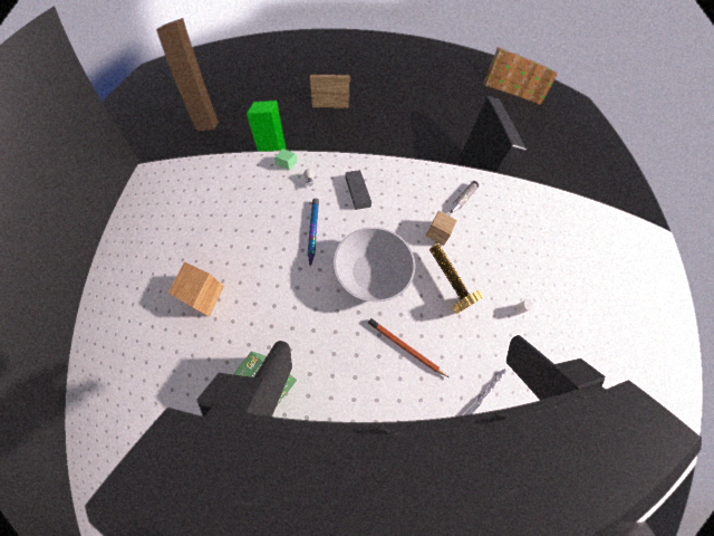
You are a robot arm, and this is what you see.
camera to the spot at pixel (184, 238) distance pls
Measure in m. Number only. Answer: 0.410
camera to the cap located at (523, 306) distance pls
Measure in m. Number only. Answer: 0.360
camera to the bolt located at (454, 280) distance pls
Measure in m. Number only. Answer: 0.370
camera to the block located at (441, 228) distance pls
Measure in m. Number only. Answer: 0.398
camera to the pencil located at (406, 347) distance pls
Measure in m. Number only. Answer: 0.350
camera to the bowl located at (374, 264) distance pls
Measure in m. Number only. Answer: 0.403
